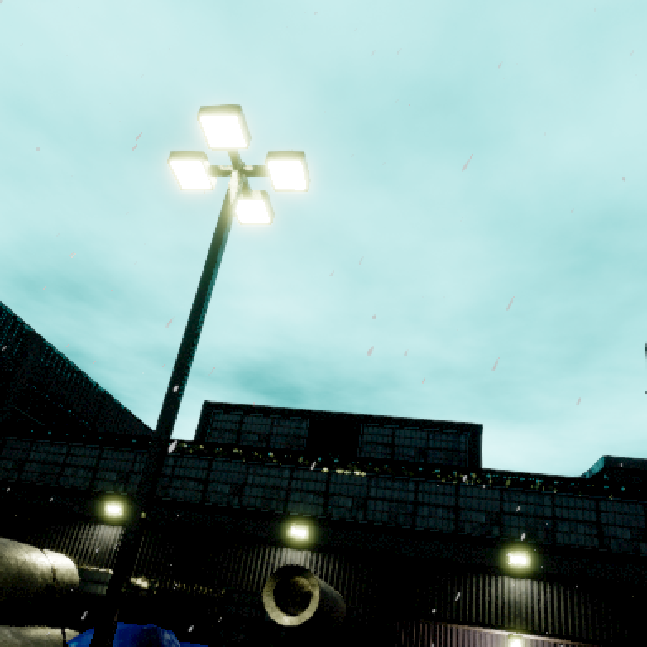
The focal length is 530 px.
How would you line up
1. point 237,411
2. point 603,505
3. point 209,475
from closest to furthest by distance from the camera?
1. point 603,505
2. point 209,475
3. point 237,411

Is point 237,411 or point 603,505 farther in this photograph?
point 237,411

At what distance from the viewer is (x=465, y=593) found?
44.6ft

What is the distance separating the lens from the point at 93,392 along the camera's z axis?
3425cm

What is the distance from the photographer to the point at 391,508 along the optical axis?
49.9 feet

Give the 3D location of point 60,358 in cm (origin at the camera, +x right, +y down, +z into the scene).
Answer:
(-1540, 226, 3118)

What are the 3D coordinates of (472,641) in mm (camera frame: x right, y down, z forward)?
(4377, 9400, 14586)

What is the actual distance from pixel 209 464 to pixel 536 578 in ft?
33.6

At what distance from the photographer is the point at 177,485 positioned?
54.2ft

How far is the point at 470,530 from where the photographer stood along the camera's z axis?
1458 centimetres

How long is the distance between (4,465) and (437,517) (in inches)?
571

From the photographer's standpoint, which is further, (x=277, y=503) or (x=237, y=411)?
(x=237, y=411)

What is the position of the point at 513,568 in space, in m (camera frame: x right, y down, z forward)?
(5.20, 6.76, 13.76)

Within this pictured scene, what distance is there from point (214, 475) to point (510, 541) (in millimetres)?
9110

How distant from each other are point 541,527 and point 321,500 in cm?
637

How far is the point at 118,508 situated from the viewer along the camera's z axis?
52.6ft

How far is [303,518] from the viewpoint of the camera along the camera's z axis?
1527cm

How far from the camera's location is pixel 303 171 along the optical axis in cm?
938

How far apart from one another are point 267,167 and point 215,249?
1.80m

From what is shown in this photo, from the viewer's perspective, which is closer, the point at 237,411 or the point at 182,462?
the point at 182,462

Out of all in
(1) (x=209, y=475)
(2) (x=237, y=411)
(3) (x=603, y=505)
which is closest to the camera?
(3) (x=603, y=505)

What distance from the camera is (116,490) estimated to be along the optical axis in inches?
657

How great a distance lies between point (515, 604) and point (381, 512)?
431cm
